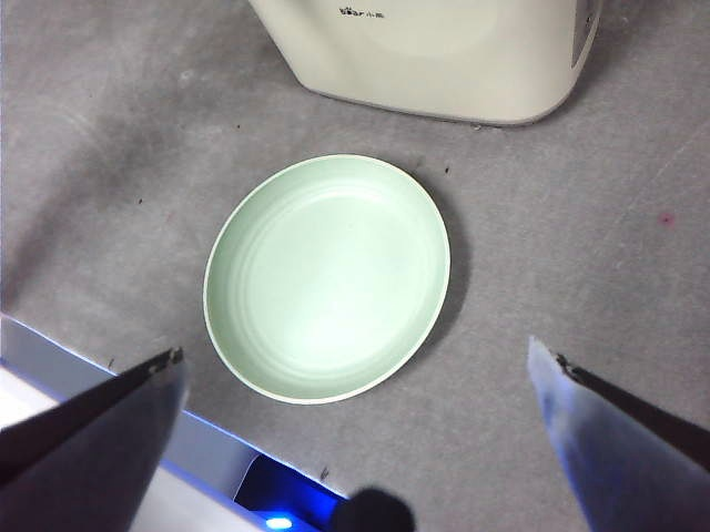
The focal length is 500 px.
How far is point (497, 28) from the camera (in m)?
0.293
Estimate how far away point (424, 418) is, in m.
0.341
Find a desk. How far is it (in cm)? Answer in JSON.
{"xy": [112, 165], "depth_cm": 51.4}
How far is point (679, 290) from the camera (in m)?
0.320
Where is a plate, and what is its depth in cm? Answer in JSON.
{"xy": [327, 276], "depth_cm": 39.2}
